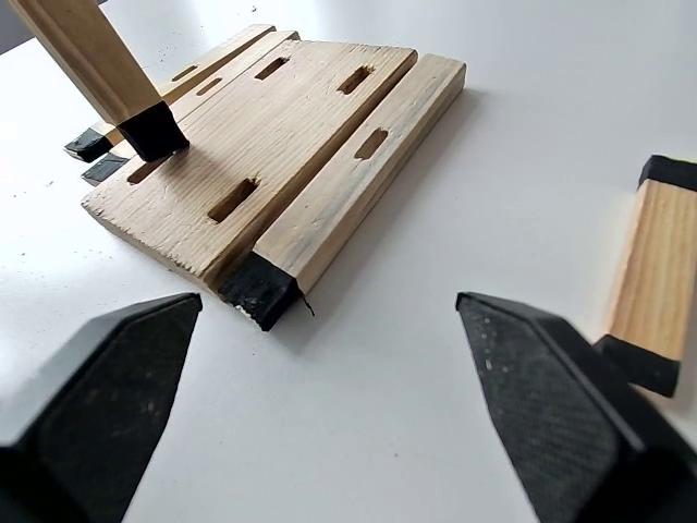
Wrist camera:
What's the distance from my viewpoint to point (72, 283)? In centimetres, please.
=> 21.0
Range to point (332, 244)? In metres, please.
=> 0.169
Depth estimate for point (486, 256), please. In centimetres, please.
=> 16.7
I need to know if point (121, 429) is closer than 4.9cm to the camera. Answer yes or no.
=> no
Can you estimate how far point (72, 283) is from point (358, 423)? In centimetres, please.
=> 20.0
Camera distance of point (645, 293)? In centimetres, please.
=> 12.9
